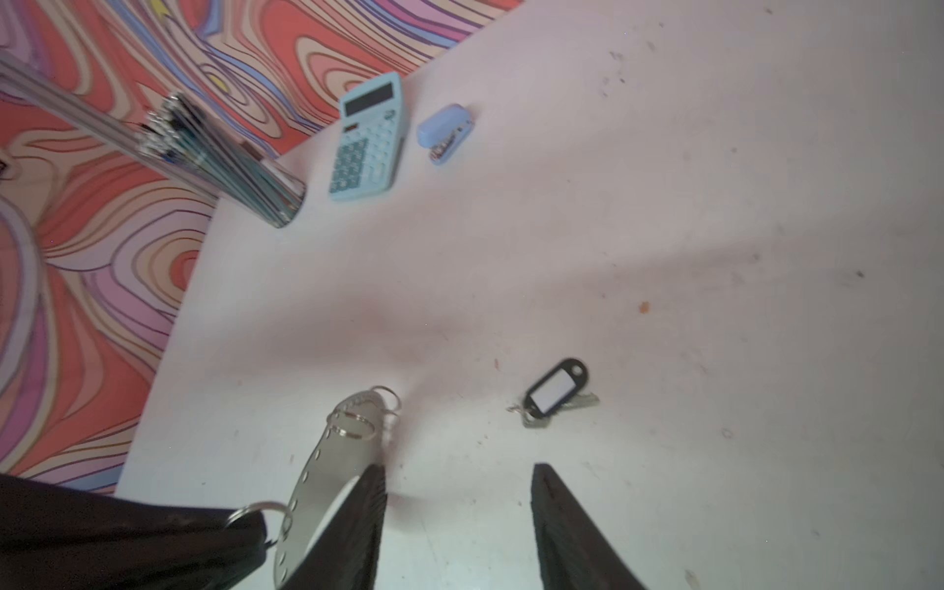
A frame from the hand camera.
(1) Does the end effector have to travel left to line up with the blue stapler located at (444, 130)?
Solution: yep
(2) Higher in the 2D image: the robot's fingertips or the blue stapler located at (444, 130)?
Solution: the blue stapler located at (444, 130)
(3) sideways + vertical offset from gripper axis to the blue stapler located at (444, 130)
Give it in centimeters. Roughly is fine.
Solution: left 2 centimeters, up 8 centimeters
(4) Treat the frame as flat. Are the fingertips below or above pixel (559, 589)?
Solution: above
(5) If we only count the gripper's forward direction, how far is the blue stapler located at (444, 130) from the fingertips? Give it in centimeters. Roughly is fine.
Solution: approx. 34 centimeters
